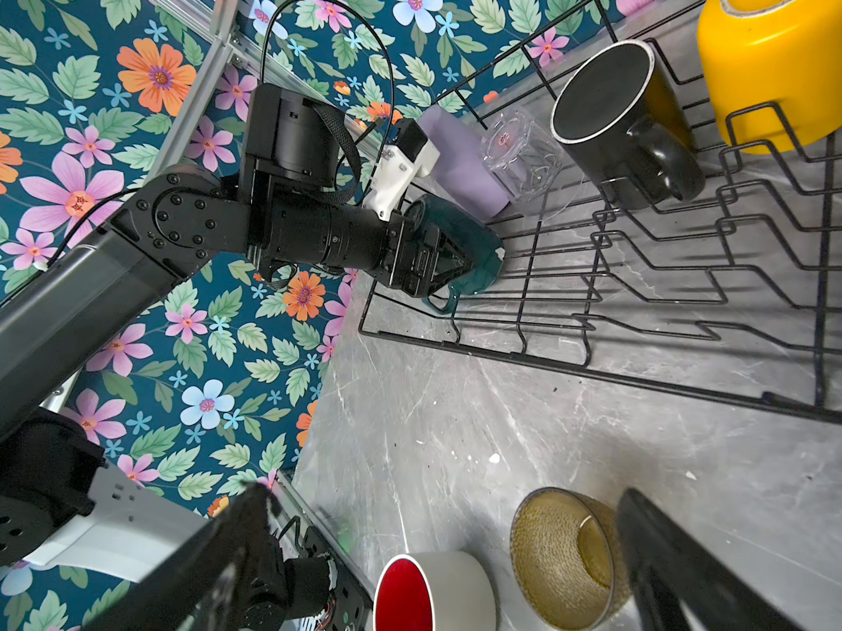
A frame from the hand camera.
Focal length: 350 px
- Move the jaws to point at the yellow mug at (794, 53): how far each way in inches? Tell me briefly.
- Jog 7.8 inches to the right and 4.6 inches up.
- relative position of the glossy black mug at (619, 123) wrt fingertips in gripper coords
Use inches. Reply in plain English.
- Looks like 5.1 inches to the right, 3.2 inches up and 8.3 inches forward.
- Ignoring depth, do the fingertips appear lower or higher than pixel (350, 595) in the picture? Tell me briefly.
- The fingertips are higher in the picture.
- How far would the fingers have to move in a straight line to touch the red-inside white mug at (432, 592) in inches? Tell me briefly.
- Close to 10.0 inches.
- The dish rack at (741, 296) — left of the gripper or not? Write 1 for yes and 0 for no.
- 0
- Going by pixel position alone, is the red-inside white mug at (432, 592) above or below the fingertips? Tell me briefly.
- In the 2D image, the red-inside white mug at (432, 592) is below the fingertips.
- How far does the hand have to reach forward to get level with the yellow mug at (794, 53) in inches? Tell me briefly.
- I'd say 6.6 inches.
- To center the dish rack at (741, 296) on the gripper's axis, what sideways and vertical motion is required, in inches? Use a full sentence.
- Move the gripper 9.0 inches to the right and 1.0 inches down.
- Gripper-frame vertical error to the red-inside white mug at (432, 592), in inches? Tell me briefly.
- Move the gripper 9.2 inches down.
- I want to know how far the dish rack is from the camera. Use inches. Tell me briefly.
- Roughly 10.4 inches from the viewpoint.
